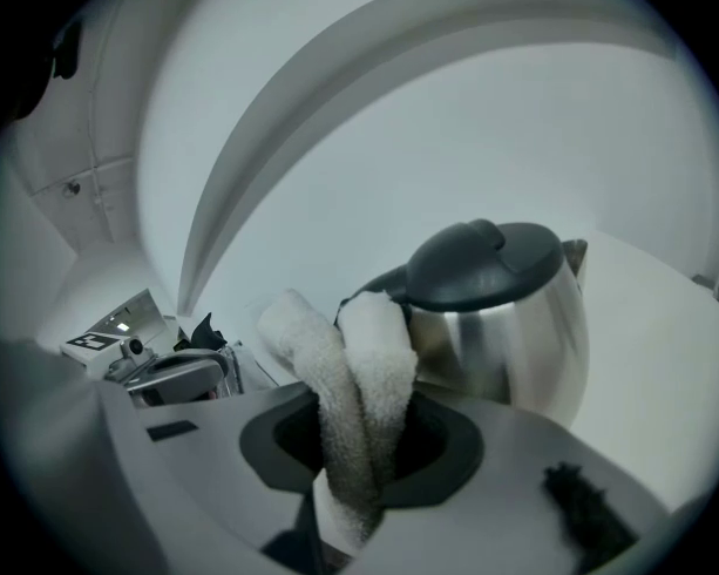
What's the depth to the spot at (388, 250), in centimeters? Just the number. 52.3
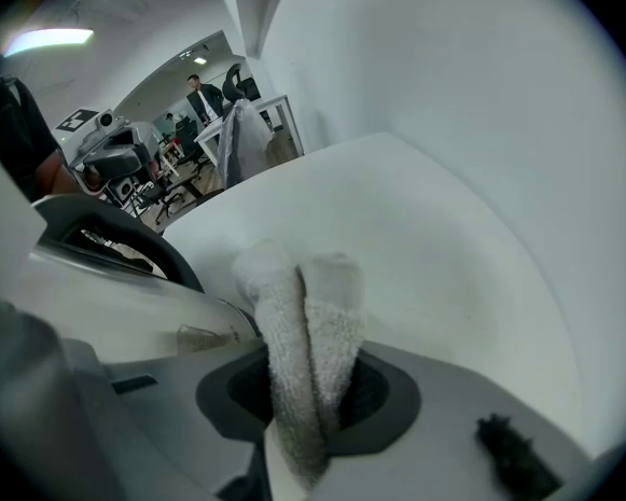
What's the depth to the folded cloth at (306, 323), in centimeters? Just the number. 7.0
